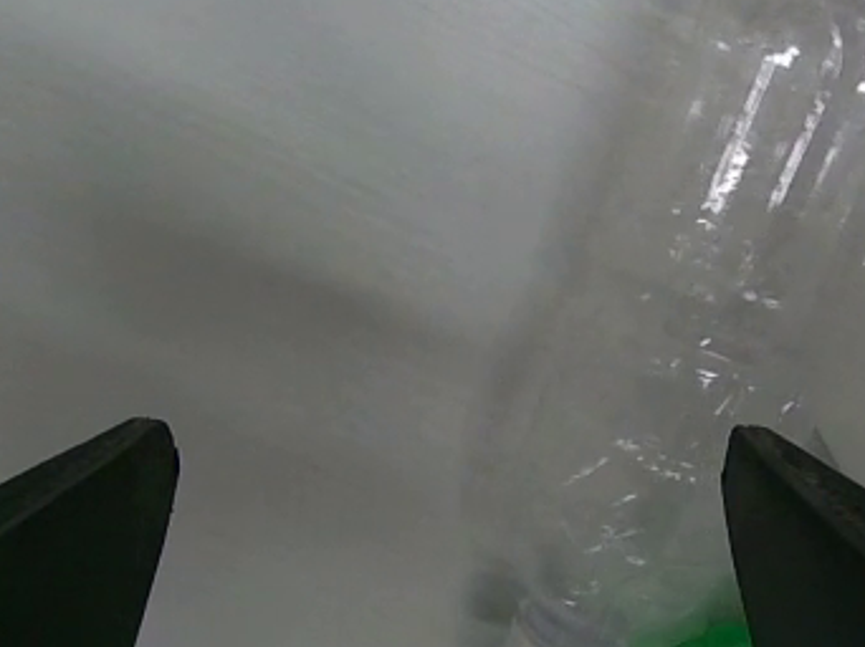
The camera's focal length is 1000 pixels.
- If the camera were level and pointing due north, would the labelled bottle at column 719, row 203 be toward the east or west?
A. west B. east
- B
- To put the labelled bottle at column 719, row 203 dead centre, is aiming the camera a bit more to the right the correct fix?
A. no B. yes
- B
